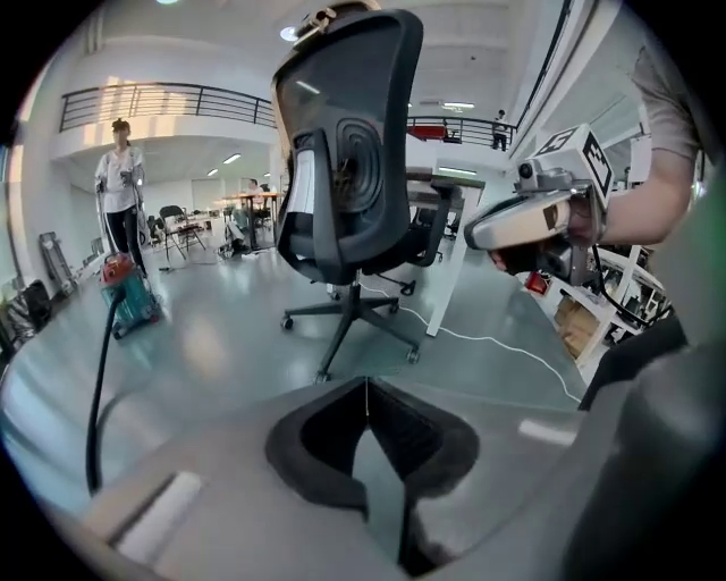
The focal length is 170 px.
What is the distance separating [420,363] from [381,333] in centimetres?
23.9

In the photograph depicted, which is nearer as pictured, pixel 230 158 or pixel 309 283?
pixel 309 283

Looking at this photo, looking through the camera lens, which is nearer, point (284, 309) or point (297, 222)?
point (297, 222)

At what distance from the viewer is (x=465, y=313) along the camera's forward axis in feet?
3.485

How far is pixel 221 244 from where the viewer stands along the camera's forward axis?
7.379ft

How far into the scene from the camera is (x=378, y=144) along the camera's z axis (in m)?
0.319

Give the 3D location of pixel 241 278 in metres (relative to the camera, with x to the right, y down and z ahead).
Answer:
(-1.041, -0.109, 1.241)

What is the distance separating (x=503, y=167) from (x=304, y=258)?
18.740 feet

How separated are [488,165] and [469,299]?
15.462 ft

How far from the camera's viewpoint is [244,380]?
0.506 m

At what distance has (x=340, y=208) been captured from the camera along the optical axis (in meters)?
0.389

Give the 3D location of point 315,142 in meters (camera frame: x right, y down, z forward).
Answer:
(-0.112, -0.333, 0.303)

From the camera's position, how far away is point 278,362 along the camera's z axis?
60.9 cm

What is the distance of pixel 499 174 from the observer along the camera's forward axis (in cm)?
358.1

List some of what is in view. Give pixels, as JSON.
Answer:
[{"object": "vacuum cleaner", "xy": [126, 294]}]

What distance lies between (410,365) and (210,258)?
2427 mm

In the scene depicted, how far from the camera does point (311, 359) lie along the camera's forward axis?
2.133 feet

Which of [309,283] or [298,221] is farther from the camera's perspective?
[309,283]
